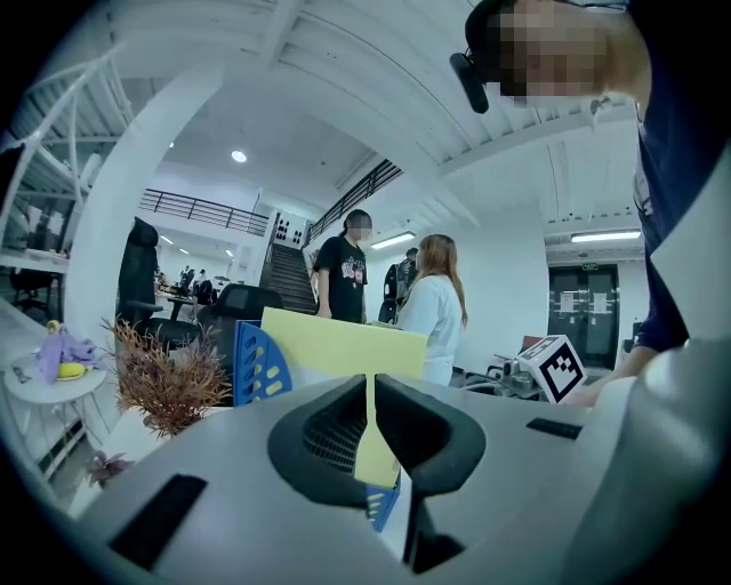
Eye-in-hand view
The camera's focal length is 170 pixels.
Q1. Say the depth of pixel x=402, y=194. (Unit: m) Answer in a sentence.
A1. The picture puts pixel x=402, y=194 at a depth of 2.23 m.

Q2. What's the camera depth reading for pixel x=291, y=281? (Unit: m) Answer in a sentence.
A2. In camera coordinates, pixel x=291, y=281 has a depth of 3.99 m.

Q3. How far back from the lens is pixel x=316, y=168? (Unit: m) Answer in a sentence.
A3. The camera is separated from pixel x=316, y=168 by 4.88 m.

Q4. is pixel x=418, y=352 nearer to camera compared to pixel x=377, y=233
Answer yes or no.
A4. Yes.

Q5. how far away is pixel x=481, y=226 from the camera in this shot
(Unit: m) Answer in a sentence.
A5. The depth of pixel x=481, y=226 is 2.30 m.

